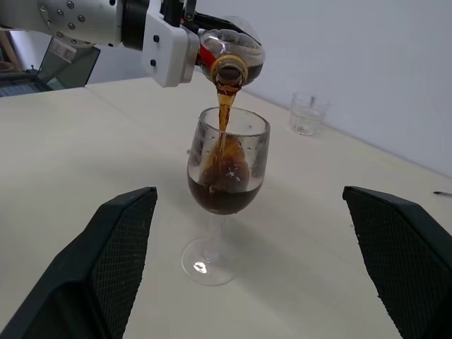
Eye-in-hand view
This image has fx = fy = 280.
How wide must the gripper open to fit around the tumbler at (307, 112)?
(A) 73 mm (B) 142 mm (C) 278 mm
A
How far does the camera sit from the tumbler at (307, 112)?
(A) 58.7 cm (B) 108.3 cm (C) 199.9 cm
A
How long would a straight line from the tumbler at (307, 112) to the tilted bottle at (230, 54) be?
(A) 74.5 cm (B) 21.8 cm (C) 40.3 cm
C
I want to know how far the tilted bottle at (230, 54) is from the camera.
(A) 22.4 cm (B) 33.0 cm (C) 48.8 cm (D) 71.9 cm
A
